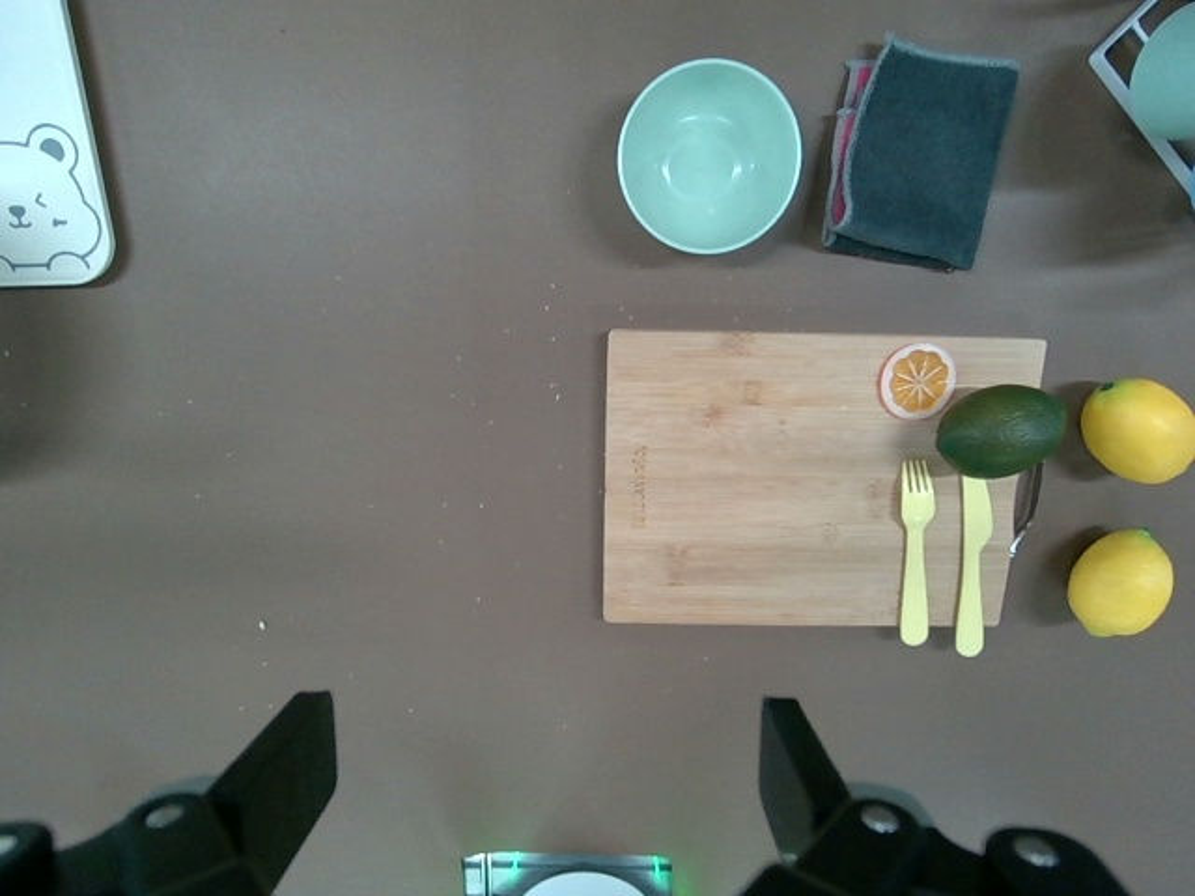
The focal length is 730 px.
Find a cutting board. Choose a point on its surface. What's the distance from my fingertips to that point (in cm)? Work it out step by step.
Where the fingertips would meet: pixel (554, 714), depth ≈ 16.4 cm
Cutting board: pixel (757, 448), depth ≈ 55.5 cm
Ahead = object depth - fingertip depth = 55.5 - 16.4 = 39.1 cm
Right of the fingertips ≈ 13.0 cm
Down from the fingertips ≈ -6.1 cm
Distance = √(ahead² + right² + down²) = √(39.1² + 13.0² + (-6.1)²) = 41.7 cm
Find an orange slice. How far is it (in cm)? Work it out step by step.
Pixel: (919, 378)
Opposite edges: (880, 381), (955, 381)
Apparent size = 955 - 880 = 75 px
Physical size ≈ 5.6 cm
Depth = focal length × physical size / apparent size = 730 × 5.6 / 75 = 54.5 cm
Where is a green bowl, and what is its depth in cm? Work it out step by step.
Pixel: (712, 131)
Opposite edges: (643, 222), (778, 88)
Apparent size = √((778 - 643)² + (222 - 88)²) = 190 px
Physical size ≈ 11.8 cm
Depth = focal length × physical size / apparent size = 730 × 11.8 / 190 = 45.3 cm
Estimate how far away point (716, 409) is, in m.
0.55
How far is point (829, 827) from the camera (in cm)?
10.5
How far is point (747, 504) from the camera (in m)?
0.57
